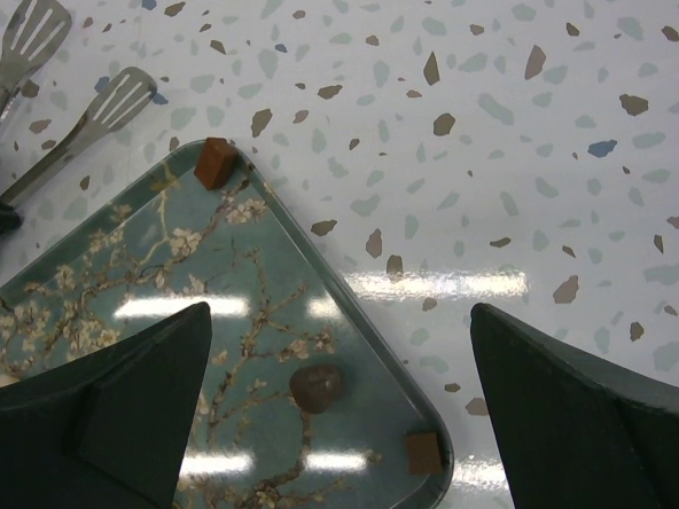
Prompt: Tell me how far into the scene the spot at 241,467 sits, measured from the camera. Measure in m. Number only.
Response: 0.307

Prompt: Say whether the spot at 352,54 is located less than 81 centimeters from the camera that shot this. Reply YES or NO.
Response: YES.

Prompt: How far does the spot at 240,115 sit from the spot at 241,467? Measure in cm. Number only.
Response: 26.2

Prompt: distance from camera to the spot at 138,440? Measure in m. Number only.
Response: 0.098

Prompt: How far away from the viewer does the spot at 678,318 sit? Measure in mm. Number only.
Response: 285

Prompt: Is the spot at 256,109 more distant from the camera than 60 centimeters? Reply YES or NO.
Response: NO.

